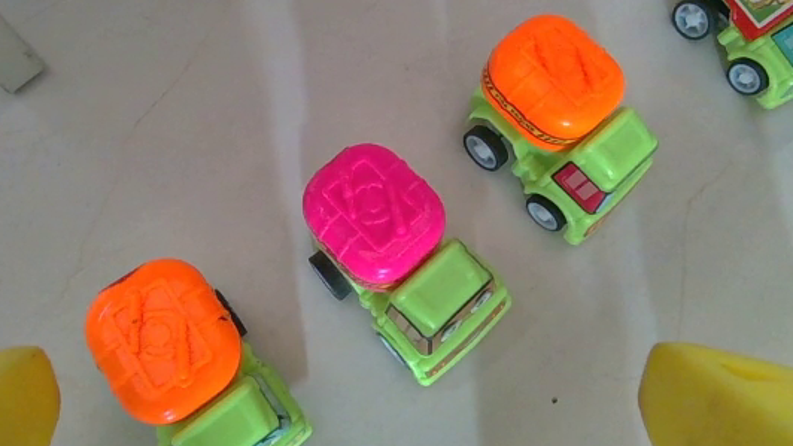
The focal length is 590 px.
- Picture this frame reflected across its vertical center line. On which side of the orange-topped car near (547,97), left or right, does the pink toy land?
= right
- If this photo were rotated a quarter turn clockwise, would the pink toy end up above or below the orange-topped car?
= above
